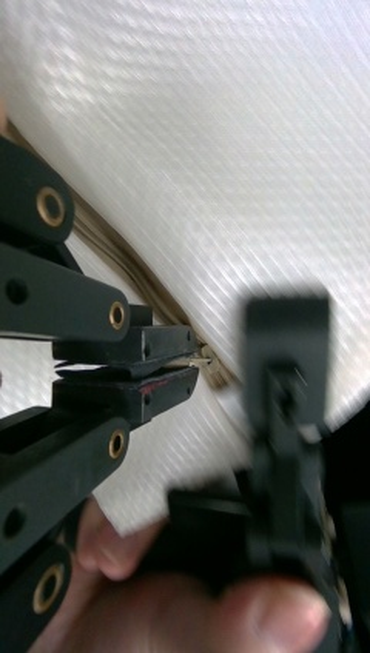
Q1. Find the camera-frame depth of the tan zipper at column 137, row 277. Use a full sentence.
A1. From the lens, the tan zipper at column 137, row 277 is about 12.6 cm away.

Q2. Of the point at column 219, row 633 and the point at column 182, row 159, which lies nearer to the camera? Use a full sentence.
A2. Of the point at column 219, row 633 and the point at column 182, row 159, nearest the camera position is the point at column 219, row 633.

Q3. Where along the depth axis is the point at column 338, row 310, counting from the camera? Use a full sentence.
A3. From where the picture was taken, the point at column 338, row 310 is about 13.1 cm away.

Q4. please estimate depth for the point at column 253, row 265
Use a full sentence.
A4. The point at column 253, row 265 sits 13.3 cm from the camera.

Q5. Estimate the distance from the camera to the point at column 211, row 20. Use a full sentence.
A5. The z-distance from the camera to the point at column 211, row 20 is 11.5 cm.

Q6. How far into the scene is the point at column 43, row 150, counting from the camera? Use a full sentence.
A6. The camera sees the point at column 43, row 150 at a depth of 11.4 cm.

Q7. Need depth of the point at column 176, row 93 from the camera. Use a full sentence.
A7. The range from the camera to the point at column 176, row 93 is 12.1 cm.

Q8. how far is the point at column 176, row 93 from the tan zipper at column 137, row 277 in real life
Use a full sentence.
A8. The direct distance between the tan zipper at column 137, row 277 and the point at column 176, row 93 works out to 6.9 cm.

